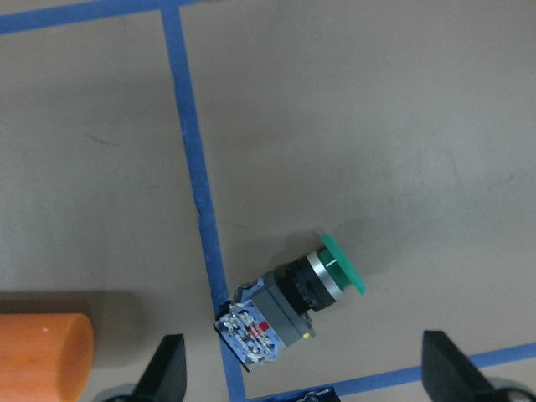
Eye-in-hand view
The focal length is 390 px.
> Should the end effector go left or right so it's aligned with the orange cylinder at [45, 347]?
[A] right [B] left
[B]
